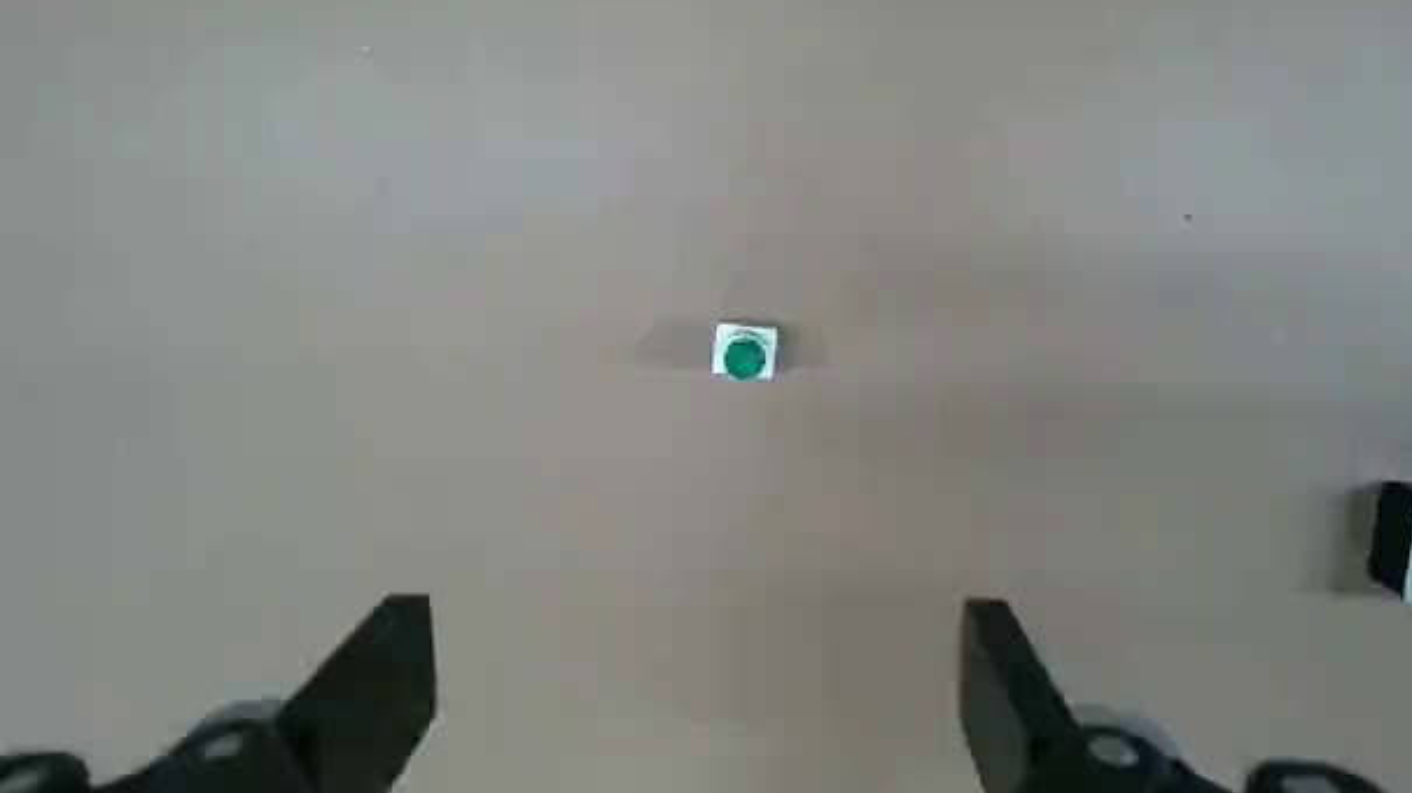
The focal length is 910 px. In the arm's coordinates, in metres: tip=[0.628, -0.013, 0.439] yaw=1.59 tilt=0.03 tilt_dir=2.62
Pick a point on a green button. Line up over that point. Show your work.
Green button: pixel (743, 355)
Going straight down, the gripper lands at: (736, 343)
Offset right in the image ≈ 0.004 m
Offset up in the image ≈ -0.007 m
Image right, in the arm's axes = (cos(yaw), sin(yaw)) = (cos(1.59), sin(1.59)) = (-0.019, 1.000)
Image up, in the arm's axes = (-sin(yaw), cos(yaw)) = (-1.000, -0.019)
Move = offset right × image right + offset up × image up = 0.004 × (-0.019, 1.000) + (-0.007) × (-1.000, -0.019) = (0.007, 0.004) m
New position = tip + move = (0.628, -0.013) + (0.007, 0.004) = (0.635, -0.009) m
Distance to move = √(0.007² + 0.004²) = 0.008 m
Already lined up (within 0.02 m)? 0.008 < 0.02, so yes
